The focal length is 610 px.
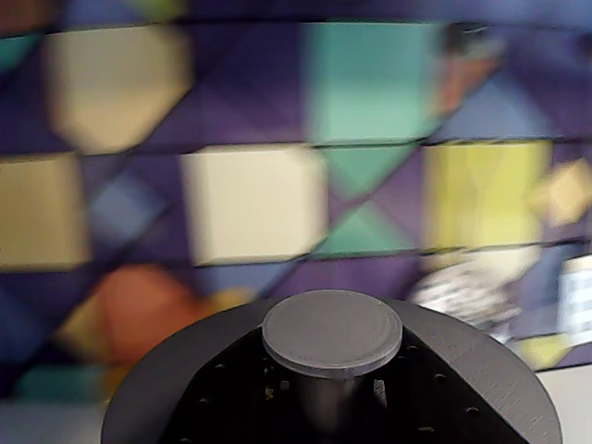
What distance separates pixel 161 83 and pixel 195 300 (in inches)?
4.51

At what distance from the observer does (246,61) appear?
0.283 metres

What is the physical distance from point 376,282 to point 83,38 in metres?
0.192

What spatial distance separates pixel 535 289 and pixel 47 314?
0.889 ft

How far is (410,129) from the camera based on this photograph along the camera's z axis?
0.303 meters

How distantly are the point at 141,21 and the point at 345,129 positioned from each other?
109 mm

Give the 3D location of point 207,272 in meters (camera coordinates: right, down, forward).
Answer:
(-0.057, 0.028, 0.317)

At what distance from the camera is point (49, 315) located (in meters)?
0.318

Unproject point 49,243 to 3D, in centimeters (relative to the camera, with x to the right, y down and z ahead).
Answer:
(-13.8, 1.3, 30.4)

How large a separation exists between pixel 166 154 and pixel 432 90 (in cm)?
13.5

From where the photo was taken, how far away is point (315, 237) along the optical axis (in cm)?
31.7

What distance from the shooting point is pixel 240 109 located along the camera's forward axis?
0.290 metres

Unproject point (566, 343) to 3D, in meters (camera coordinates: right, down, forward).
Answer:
(0.150, 0.075, 0.354)

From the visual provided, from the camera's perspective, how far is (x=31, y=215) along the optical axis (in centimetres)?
29.8

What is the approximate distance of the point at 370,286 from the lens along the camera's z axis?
329 millimetres

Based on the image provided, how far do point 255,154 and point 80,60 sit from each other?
0.307ft

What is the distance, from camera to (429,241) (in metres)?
0.324

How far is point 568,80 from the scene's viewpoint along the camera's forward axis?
0.303 meters
